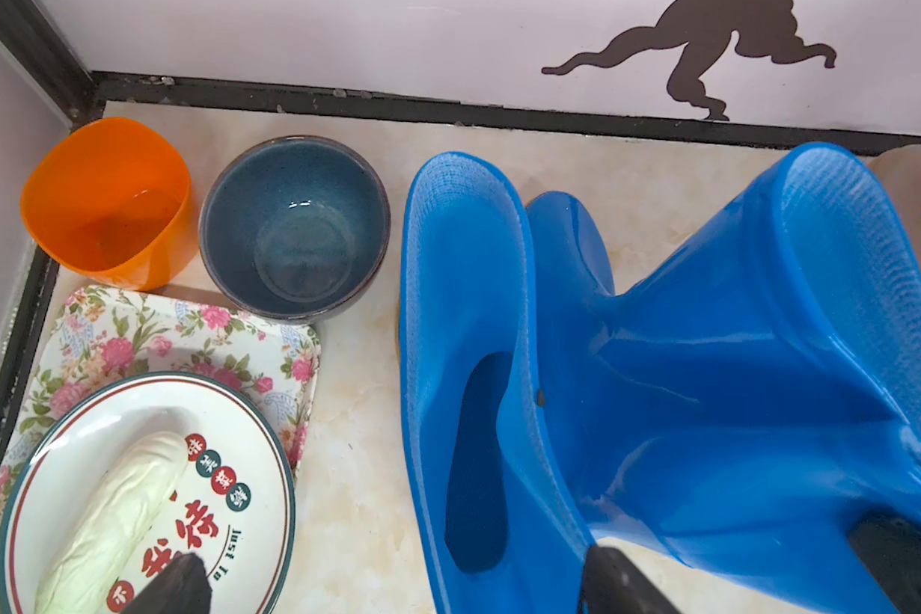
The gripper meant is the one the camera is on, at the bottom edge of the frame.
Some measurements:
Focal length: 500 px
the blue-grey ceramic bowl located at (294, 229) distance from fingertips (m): 0.346
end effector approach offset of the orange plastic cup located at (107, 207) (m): 0.338
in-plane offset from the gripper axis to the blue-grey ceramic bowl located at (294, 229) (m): left 0.077, down 0.049
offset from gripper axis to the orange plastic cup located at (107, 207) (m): left 0.230, down 0.033
